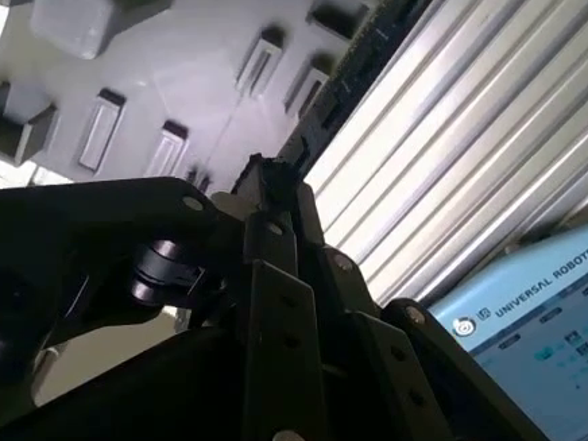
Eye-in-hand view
Which of the surface at column 390, row 120 and the surface at column 412, row 271 is at the front, depth-wise?
The surface at column 390, row 120.
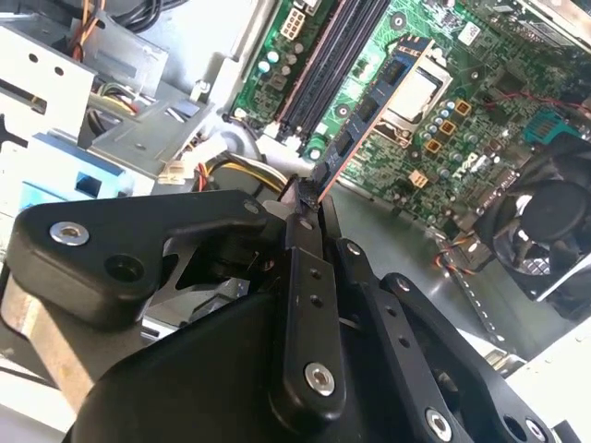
Which of the surface at column 48, row 318 and the surface at column 38, row 101 is at the front, depth-wise?
The surface at column 48, row 318.
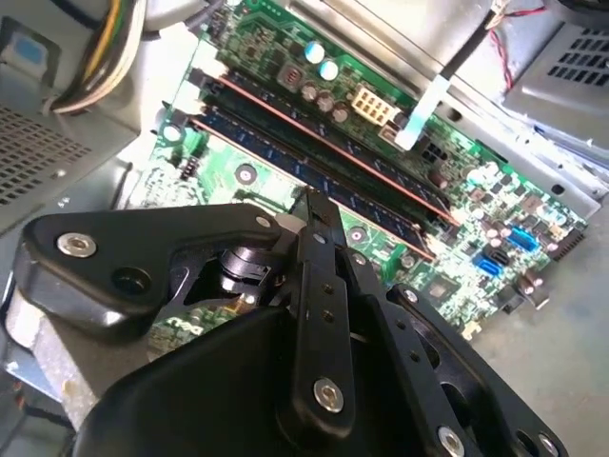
Which of the surface at column 435, row 41 and the surface at column 402, row 396 is at the front, depth-wise?
The surface at column 402, row 396.
